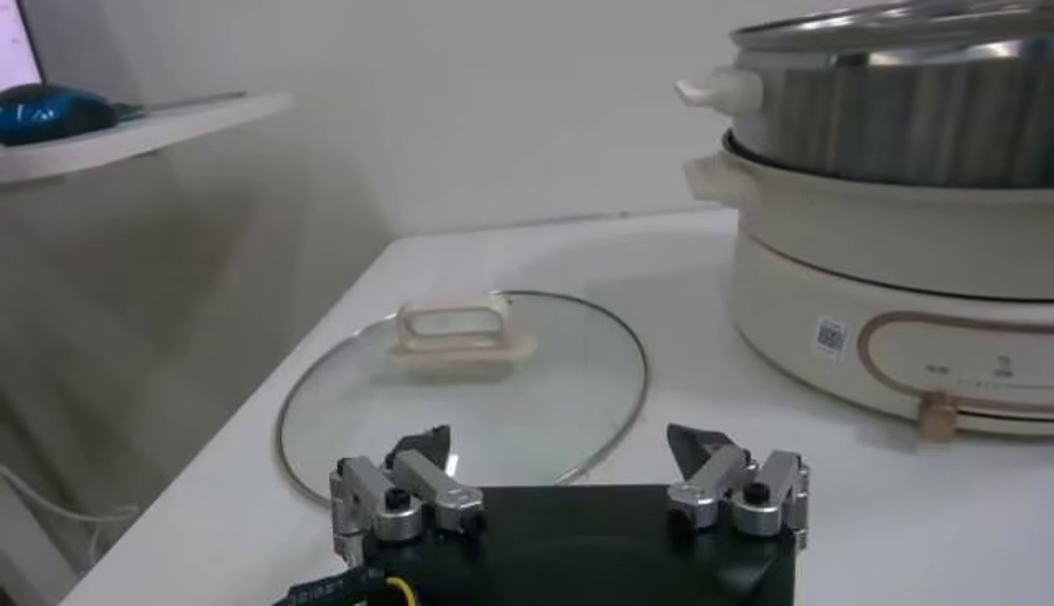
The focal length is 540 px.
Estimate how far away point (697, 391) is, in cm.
38.3
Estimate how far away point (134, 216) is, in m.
0.794
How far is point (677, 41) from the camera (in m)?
0.628
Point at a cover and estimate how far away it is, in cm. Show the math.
Position in the image: (463, 387)
Edge pixels: (279, 411), (647, 375)
Span in the image = √((647 − 279)² + (411 − 375)²) = 370 px
True span ≈ 28.6 cm
Depth = focal length × true span / span in the image = 540 × 28.6 / 370 = 41.7 cm
